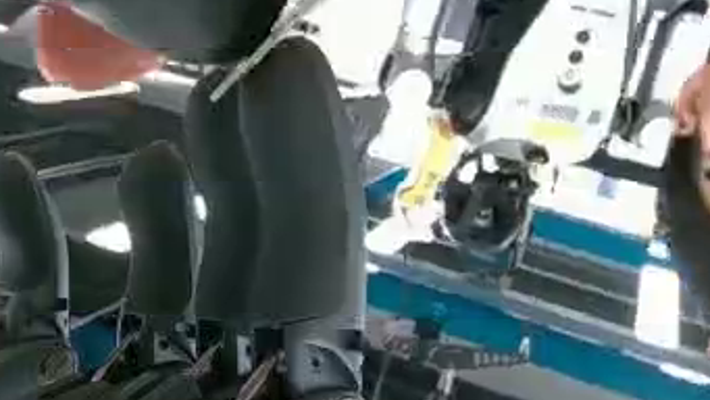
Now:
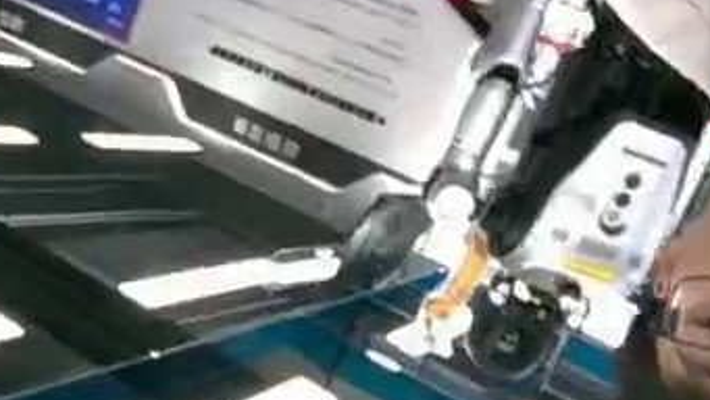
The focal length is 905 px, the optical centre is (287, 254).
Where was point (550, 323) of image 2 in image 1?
[522, 193]
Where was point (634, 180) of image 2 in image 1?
[584, 35]
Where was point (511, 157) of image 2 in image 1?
[460, 32]
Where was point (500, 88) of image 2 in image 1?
out of view
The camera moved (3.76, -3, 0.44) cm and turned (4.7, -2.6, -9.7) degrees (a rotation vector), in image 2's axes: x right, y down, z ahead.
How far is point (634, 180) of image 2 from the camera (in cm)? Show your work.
Same point in image 1: (584, 35)
Lens distortion: small
Without the rotation = (584, 35) rotated by (-4.7, 2.6, 9.7) degrees = (652, 165)
Disparity in x = 652 - 634 = 18 px
Pixels from centre = 652 - 287 = 365 px
Depth = (focal length · move right - pixels from centre · move ahead) / disparity = (905 · 3.76 - 365 · 0.44) / 18 = (3402.8 - 160.6) / 18 = 3242.2 / 18 = 180.1 cm
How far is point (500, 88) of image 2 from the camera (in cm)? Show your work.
Same point in image 1: out of view, so can't triangulate
Depth by eye ≈ 184.8 cm
